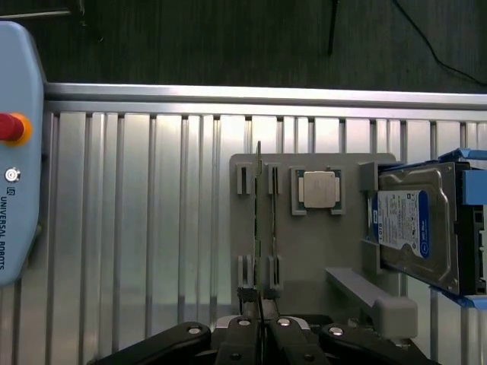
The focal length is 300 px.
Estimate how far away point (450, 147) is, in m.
0.39
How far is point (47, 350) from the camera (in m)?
0.36
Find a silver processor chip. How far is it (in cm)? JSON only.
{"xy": [318, 188], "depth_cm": 35.4}
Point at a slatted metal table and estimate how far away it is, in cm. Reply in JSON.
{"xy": [152, 228], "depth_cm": 36.9}
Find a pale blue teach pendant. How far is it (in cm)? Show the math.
Location: (14, 152)
Edges: (22, 26), (22, 267)
Apparent span = 267 - 26 = 241 px
True span ≈ 27.0 cm
Distance = focal length · true span / apparent span = 300 · 27.0 / 241 = 33.6 cm
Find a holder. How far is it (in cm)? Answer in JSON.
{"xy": [312, 252], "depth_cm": 36.4}
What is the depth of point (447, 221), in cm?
22.9
